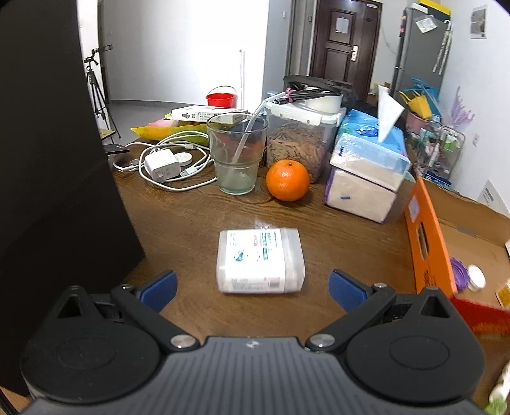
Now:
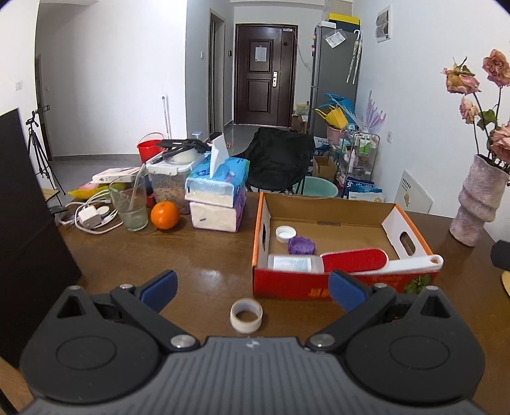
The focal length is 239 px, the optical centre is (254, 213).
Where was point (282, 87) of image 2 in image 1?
[361, 62]
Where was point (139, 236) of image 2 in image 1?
[244, 205]
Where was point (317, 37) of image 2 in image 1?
[408, 18]
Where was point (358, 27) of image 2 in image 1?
[448, 18]
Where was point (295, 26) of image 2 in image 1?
[380, 4]
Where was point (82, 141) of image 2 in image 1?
[144, 87]
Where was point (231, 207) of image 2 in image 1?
[393, 189]
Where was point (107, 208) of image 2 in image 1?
[188, 156]
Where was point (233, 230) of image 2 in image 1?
[380, 220]
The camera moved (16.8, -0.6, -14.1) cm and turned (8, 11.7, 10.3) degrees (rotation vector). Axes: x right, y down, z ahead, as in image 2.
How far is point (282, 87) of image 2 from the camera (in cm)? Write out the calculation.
Match in image 1: (361, 62)
Lens distortion: too large to triangulate
Depth ≈ 411.2 cm
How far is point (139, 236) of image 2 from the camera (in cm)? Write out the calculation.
Match in image 1: (244, 205)
Lens distortion: too large to triangulate
Depth ≈ 47.5 cm
